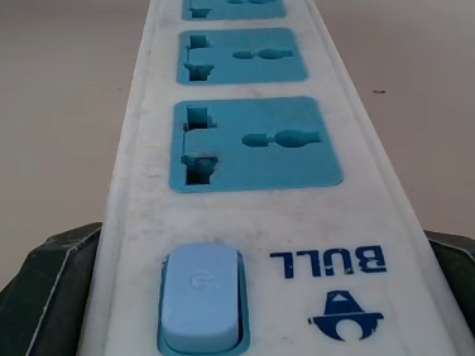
If the image is cropped to the columns between its left edge and the long white blue-socketed power strip's center, is the light blue switch's center inside the crop?
A) no
B) yes
B)
Suppose an object were set at the exact midpoint of the long white blue-socketed power strip and the light blue switch. Would it show up right of the long white blue-socketed power strip in the image?
A) yes
B) no
B)
